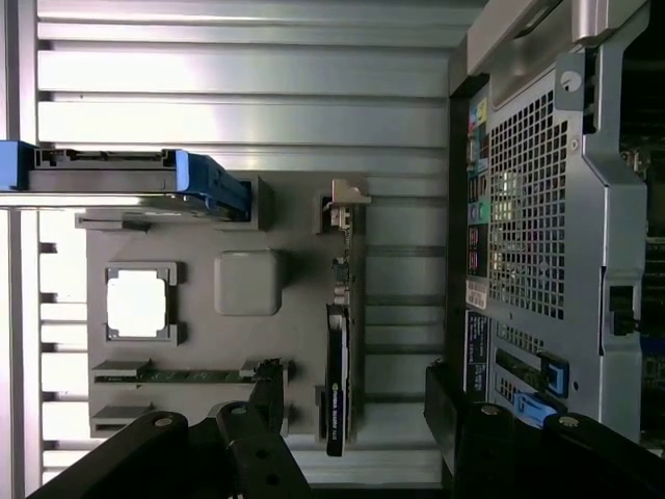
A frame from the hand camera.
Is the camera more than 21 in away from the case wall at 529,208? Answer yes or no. No
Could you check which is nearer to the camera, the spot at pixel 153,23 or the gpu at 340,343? The gpu at 340,343
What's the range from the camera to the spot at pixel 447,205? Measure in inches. Approx. 12 in
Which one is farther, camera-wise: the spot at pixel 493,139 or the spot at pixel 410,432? The spot at pixel 410,432
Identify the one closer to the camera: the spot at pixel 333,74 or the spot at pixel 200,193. The spot at pixel 200,193
